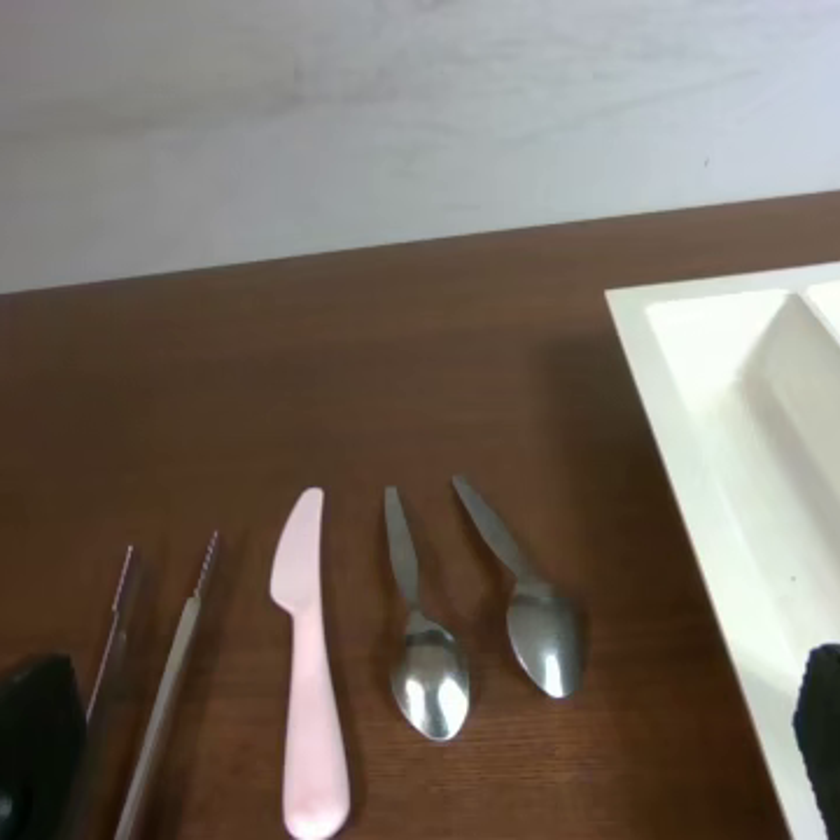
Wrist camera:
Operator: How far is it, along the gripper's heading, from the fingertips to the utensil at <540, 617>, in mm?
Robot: 151 millimeters
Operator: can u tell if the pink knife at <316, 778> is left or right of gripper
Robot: left
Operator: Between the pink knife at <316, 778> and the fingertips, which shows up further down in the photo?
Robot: the pink knife at <316, 778>
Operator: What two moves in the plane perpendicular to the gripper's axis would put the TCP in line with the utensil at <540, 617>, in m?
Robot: right: 0.036 meters, down: 0.117 meters
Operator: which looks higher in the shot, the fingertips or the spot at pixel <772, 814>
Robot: the fingertips
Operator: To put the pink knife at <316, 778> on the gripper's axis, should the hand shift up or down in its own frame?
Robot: down
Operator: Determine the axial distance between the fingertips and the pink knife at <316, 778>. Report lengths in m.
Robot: 0.102 meters
